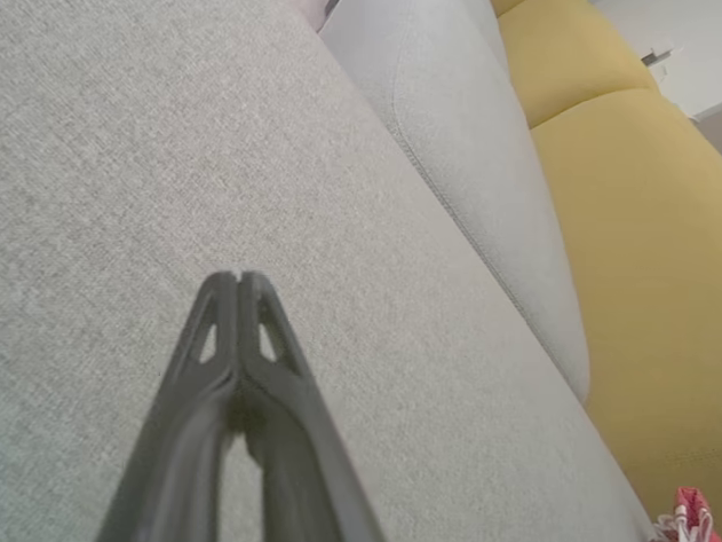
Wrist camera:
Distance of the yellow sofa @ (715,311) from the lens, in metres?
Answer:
0.962 metres.
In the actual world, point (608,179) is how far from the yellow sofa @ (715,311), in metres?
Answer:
Just about 0.471 metres.
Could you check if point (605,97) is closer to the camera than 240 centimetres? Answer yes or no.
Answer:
yes
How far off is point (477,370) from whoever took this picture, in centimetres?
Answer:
About 36.1 centimetres from the camera.
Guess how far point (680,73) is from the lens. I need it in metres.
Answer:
Maybe 2.120 metres.
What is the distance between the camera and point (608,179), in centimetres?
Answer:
About 135.4 centimetres from the camera.
